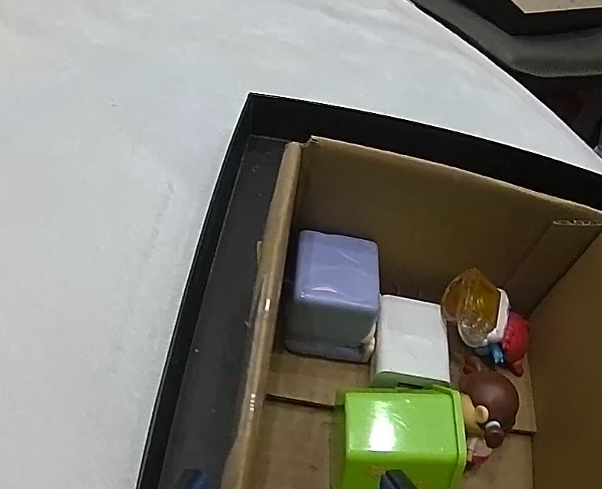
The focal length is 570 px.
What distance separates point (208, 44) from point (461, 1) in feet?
1.08

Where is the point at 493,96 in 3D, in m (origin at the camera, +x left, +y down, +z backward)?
(-0.155, -0.125, -0.435)

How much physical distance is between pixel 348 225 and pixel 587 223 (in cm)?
10.8

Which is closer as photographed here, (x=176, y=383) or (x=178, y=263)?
(x=176, y=383)

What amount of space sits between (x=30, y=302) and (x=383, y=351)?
175 millimetres

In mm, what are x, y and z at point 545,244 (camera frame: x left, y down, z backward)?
(-112, -3, -245)

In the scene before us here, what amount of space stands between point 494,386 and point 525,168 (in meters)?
0.18

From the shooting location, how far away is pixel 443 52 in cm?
46.7

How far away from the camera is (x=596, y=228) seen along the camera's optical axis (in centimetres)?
23.0

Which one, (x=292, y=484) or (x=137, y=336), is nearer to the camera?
(x=292, y=484)

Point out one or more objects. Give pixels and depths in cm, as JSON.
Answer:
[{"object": "green cube", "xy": [396, 440], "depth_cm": 19.9}, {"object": "lilac block", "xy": [337, 289], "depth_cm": 23.2}, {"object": "white block", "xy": [409, 341], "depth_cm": 24.8}]

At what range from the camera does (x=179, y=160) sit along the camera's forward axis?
13.43 inches

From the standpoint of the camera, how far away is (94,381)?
24.3 cm

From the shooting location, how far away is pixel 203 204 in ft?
1.05

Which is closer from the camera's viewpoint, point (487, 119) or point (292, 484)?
point (292, 484)

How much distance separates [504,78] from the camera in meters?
0.45

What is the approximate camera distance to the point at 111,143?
0.34m

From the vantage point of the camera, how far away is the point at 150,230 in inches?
11.96
